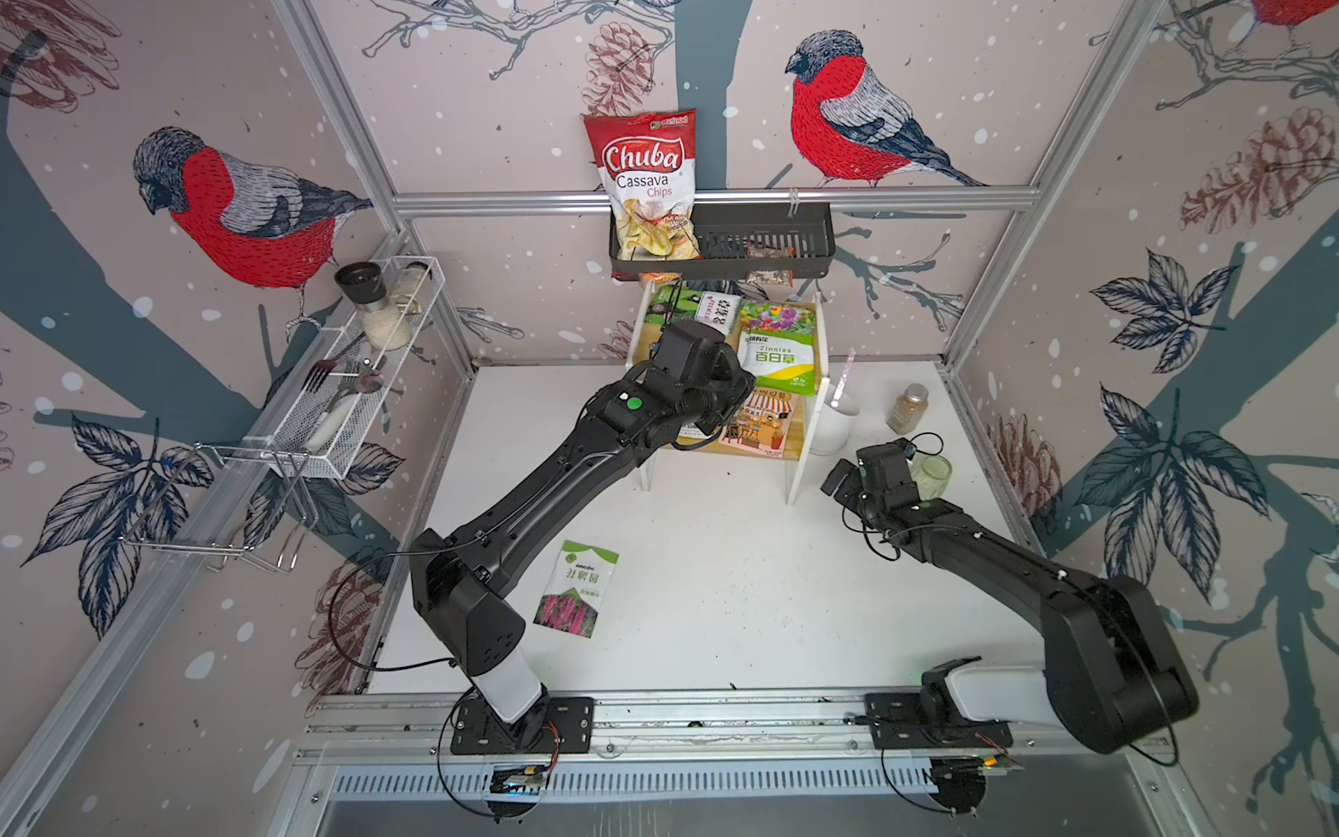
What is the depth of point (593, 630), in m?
0.840
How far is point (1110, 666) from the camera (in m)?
0.426
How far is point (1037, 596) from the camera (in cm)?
47.5
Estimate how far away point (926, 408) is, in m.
1.048
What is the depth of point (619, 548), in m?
0.925
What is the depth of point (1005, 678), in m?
0.551
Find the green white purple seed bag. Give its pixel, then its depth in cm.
(581, 577), 88.8 cm
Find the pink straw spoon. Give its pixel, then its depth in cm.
(842, 384), 103.4 cm
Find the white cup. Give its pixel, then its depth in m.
(837, 412), 0.922 m
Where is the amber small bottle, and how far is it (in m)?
(904, 415), 1.051 m
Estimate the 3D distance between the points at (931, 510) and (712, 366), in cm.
34.8
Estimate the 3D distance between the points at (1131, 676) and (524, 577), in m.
0.541
